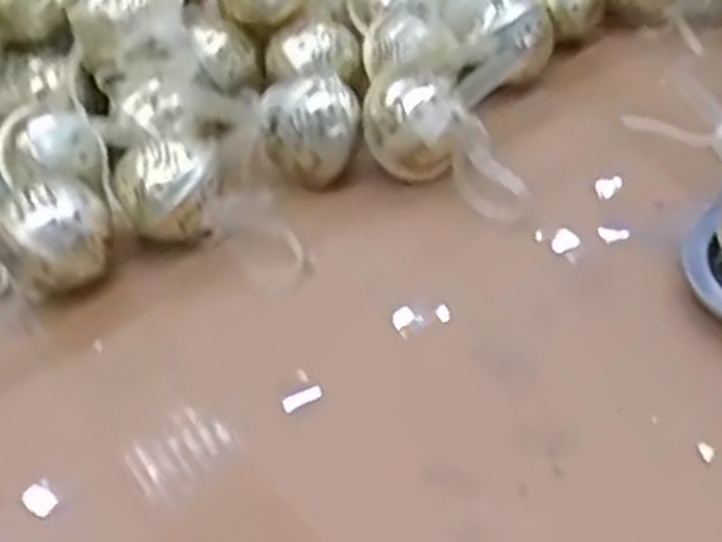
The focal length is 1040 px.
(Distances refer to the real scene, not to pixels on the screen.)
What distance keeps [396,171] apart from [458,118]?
1.83 inches

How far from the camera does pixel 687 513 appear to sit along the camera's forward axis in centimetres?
40.4

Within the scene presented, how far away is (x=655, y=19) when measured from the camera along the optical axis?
64.8 cm

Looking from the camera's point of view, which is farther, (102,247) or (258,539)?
(102,247)

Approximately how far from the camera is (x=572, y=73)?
2.013ft

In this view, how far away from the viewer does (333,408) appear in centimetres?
45.5

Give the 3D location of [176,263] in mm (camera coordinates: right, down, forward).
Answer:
(-91, -4, 521)

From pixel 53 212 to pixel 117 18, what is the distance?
0.126 m

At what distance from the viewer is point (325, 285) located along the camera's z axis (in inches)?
19.87

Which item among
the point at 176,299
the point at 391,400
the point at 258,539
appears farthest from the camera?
the point at 176,299

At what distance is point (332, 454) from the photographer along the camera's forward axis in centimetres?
43.8

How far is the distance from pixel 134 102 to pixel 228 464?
20.8cm

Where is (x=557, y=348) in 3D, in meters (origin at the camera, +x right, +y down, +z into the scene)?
(0.089, 0.035, 0.468)

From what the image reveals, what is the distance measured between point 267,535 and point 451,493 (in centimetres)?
7.5

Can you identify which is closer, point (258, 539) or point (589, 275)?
point (258, 539)

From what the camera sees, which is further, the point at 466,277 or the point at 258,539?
the point at 466,277

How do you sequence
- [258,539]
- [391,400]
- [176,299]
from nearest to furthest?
[258,539]
[391,400]
[176,299]

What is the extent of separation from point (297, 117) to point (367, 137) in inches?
1.51

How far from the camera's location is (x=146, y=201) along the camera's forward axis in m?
0.507

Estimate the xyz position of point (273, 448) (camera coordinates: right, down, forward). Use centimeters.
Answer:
(-3.7, 7.4, 44.3)

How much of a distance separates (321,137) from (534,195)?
0.113 metres

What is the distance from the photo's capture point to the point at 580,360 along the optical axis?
0.463 meters

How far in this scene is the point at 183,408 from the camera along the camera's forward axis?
46.2 centimetres
